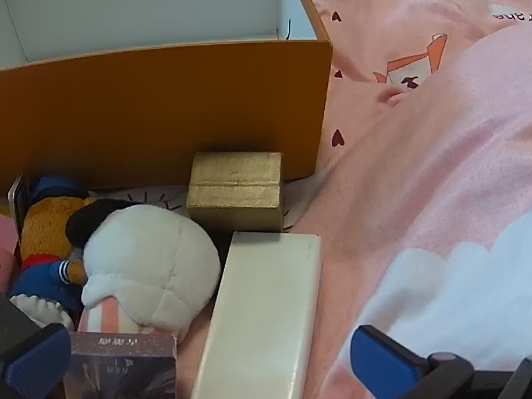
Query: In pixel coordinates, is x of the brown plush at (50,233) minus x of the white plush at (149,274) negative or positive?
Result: negative
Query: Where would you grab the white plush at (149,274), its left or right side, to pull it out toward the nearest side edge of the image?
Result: left
